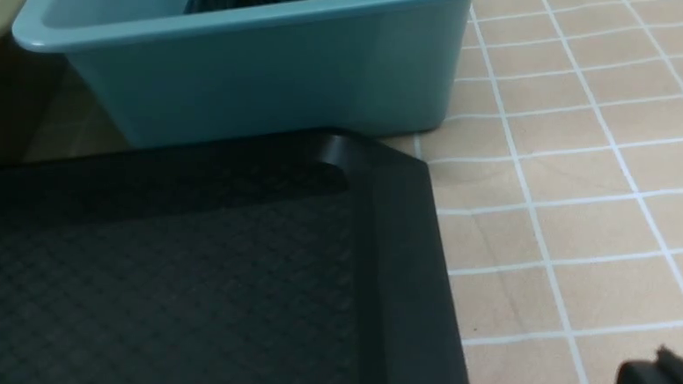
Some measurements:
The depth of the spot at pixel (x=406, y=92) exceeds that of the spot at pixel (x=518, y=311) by 0.087 m.
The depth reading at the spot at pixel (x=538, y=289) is 0.322 m.
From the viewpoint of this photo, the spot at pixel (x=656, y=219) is 0.347 m away.
